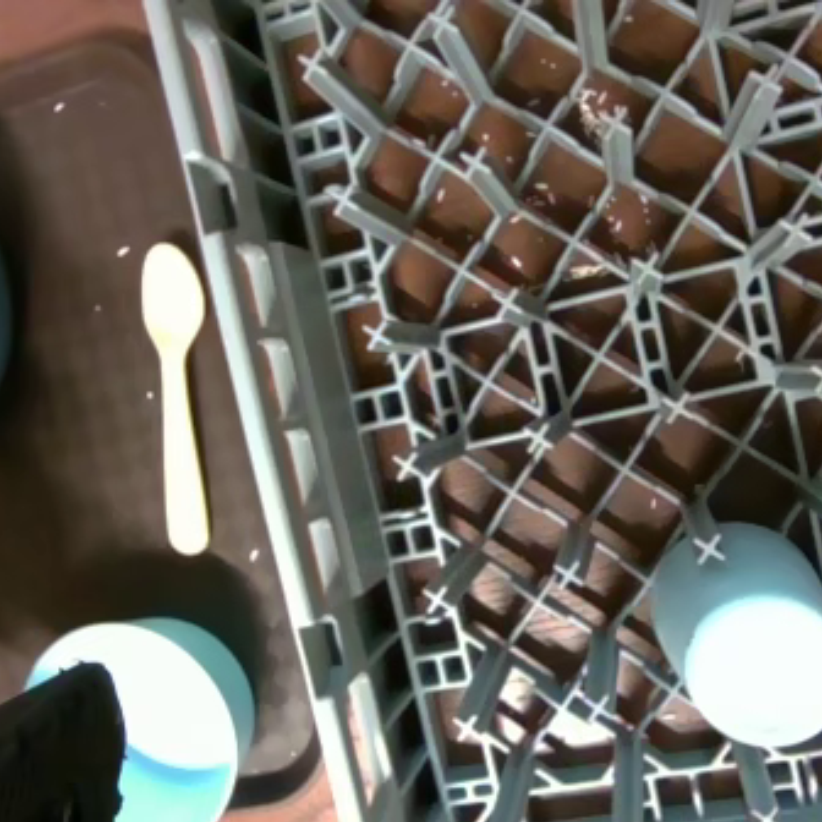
Along the gripper's pointing direction, the yellow spoon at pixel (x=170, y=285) lies ahead of the fingertips by 33 centimeters.
To line up with the yellow spoon, the gripper must shift left.
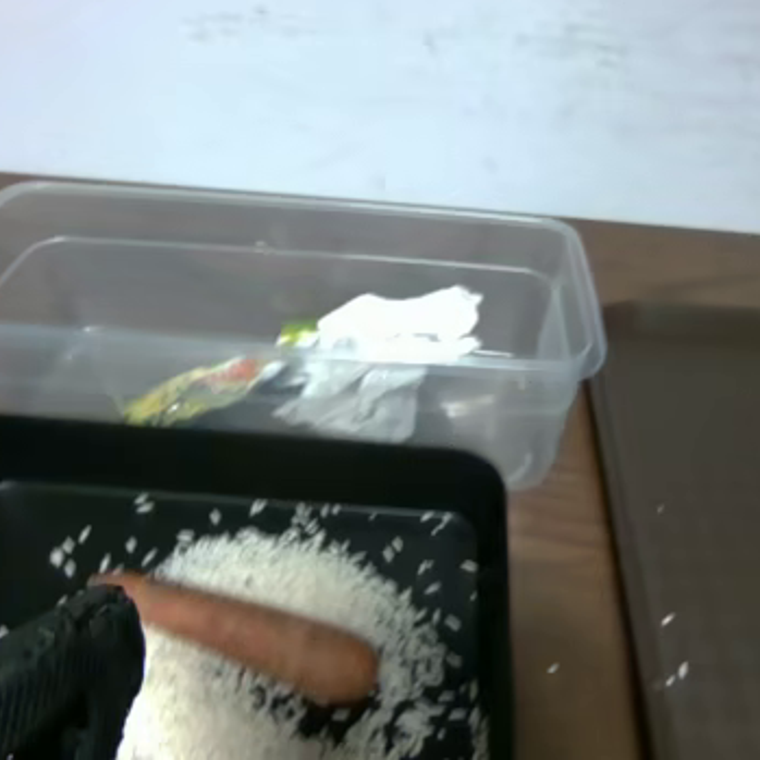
Along the gripper's pointing direction, the black tray at pixel (x=7, y=480) lies ahead of the fingertips by 22 centimeters.
To line up with the black tray at pixel (x=7, y=480), the gripper must shift left.
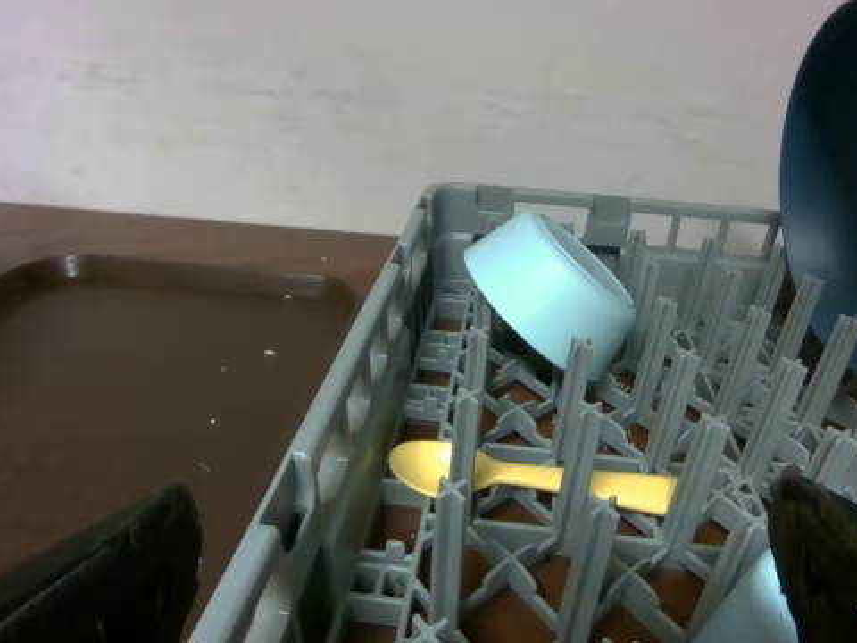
Along the gripper's pointing direction, the yellow spoon lies ahead of the fingertips by 17 centimeters.
To line up with the yellow spoon, the gripper must shift left.
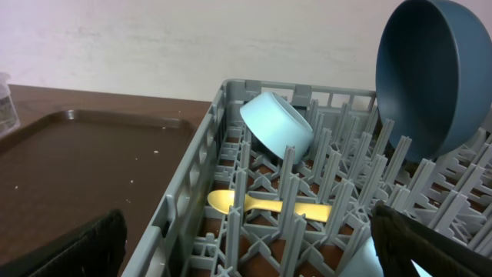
Along the gripper's pointing direction, the yellow spoon lies ahead of the fingertips by 17 centimeters.
To line up with the yellow spoon, the gripper must shift left.
